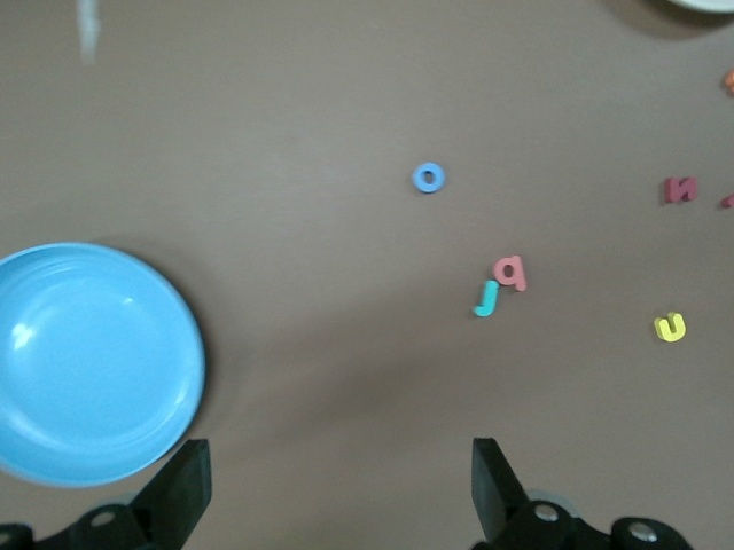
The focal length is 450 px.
Operator: Say whether the arm needs to shift left or right to align with the blue plate at x=93, y=367.
Robot: left
